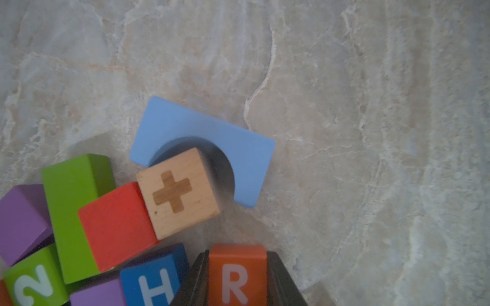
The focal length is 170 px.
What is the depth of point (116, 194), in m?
0.078
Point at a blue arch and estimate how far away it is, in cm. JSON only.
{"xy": [171, 124], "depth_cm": 7.8}
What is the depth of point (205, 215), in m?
0.075
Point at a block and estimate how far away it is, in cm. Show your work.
Pixel: (114, 219)
Edges: (105, 194), (129, 258)
Size in pixels = √((129 − 105)² + (258 − 194)²) = 68 px
Physical size ≈ 2.9 cm
Depth = focal length × physical size ÷ size in pixels = 170 × 2.9 ÷ 68 = 7.2 cm
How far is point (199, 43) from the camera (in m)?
0.113
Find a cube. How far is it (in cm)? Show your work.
Pixel: (176, 184)
Edges: (146, 207), (211, 178)
Size in pixels = √((211 − 146)² + (207 − 178)²) = 71 px
Physical size ≈ 3.1 cm
Depth = focal length × physical size ÷ size in pixels = 170 × 3.1 ÷ 71 = 7.4 cm
